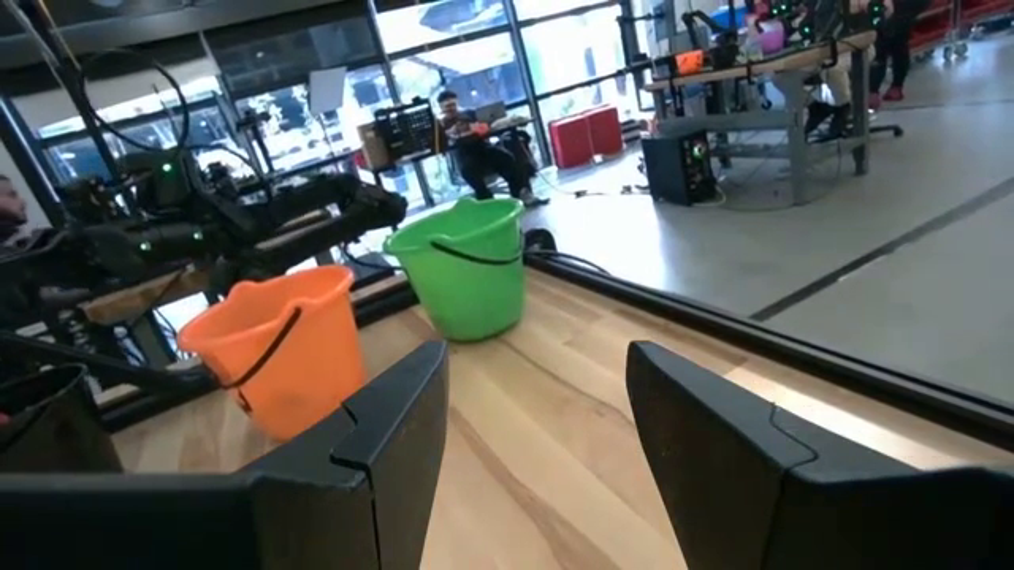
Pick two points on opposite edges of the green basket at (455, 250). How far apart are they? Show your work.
True size ≈ 12.7 cm
Edges: (419, 295), (521, 246)
Size in the image = √((521 - 419)² + (295 - 246)²) = 113 px
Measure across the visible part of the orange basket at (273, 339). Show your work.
True size ≈ 13.3 cm
Edges: (230, 391), (349, 296)
Size in the image = √((349 - 230)² + (391 - 296)²) = 152 px
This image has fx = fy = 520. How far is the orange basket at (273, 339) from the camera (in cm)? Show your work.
Depth = focal length × true size / size in the image = 520 × 13.3 / 152 = 45.5 cm
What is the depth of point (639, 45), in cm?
462.2
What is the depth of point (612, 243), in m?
3.483
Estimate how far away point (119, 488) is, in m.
0.036
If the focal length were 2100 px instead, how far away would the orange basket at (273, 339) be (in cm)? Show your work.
Depth = focal length × true size / size in the image = 2100 × 13.3 / 152 = 183.8 cm
